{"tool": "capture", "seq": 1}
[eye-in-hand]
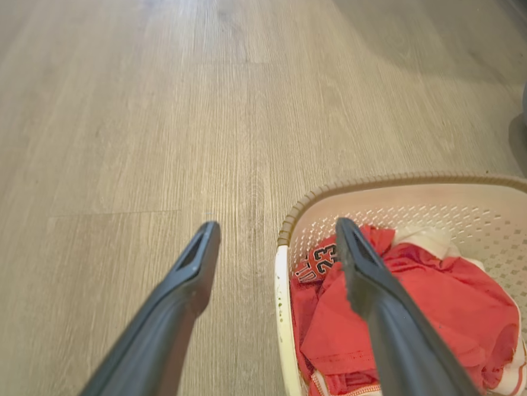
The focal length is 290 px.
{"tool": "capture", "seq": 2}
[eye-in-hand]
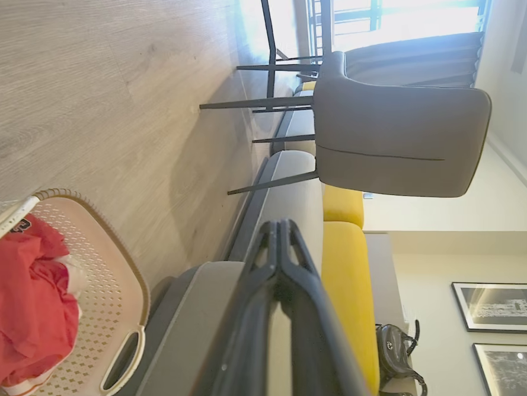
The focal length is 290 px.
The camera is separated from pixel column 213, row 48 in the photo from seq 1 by 598 mm.
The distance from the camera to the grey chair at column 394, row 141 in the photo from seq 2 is 919 mm.
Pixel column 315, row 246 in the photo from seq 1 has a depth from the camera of 344 mm.
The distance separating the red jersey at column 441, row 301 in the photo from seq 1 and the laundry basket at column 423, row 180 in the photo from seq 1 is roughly 133 mm.
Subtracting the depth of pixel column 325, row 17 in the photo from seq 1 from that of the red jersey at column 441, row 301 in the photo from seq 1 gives -350 mm.
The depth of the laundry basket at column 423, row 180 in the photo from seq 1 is 281 mm.
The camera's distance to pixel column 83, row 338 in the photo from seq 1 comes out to 356 mm.
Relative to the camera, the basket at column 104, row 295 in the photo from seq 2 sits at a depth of 529 mm.
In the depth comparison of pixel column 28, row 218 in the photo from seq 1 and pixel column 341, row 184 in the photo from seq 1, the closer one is pixel column 341, row 184 in the photo from seq 1.
